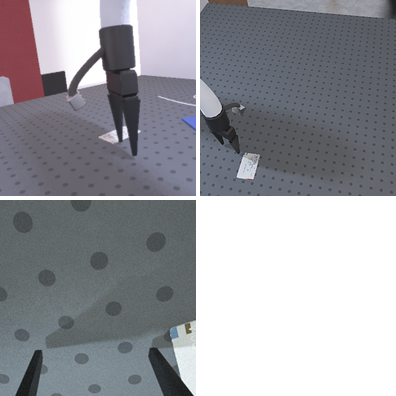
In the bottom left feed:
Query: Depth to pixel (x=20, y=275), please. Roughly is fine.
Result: approx. 11 centimeters
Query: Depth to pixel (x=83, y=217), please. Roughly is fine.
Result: approx. 10 centimeters
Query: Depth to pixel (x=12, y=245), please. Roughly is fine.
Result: approx. 10 centimeters
